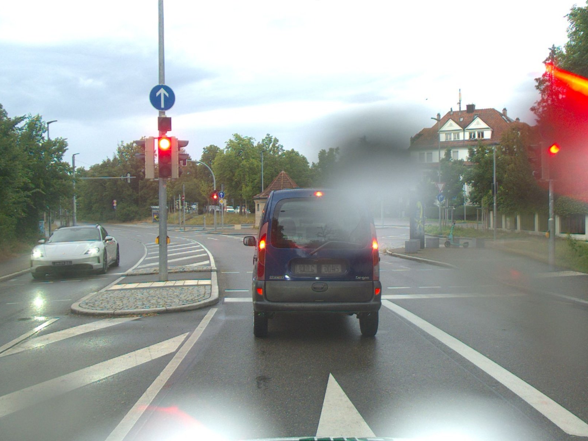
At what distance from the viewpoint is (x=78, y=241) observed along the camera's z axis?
1769 centimetres

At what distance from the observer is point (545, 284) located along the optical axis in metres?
12.2

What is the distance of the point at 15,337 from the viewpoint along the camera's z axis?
8193 millimetres

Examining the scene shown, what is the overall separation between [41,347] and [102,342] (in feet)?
2.48

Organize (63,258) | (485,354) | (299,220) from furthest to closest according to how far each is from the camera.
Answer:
(63,258), (299,220), (485,354)

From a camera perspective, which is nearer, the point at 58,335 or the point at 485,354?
the point at 485,354

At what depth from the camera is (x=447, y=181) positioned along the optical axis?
4309 centimetres

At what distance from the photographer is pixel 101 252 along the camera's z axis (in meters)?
17.0

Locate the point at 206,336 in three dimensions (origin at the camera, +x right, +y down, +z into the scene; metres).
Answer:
(-1.12, 1.41, 7.60)

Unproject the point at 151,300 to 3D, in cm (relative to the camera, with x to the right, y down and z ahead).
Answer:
(-245, 131, 1032)

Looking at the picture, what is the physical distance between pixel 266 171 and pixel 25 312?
68681 mm

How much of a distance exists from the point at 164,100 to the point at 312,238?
7.92 meters

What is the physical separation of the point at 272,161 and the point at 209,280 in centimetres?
6664

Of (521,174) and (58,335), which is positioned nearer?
(58,335)

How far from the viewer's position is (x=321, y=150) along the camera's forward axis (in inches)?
3103

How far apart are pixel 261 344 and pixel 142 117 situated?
817cm

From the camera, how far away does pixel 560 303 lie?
10259 millimetres

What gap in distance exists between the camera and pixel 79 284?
1455 centimetres

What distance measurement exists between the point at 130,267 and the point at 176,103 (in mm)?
7526

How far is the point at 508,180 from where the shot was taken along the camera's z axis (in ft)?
145

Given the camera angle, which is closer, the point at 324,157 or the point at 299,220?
the point at 299,220

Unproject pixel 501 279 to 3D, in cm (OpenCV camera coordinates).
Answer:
(494, 133, 1400)

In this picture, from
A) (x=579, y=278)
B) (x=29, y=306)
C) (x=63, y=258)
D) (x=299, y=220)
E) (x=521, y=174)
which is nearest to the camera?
(x=299, y=220)
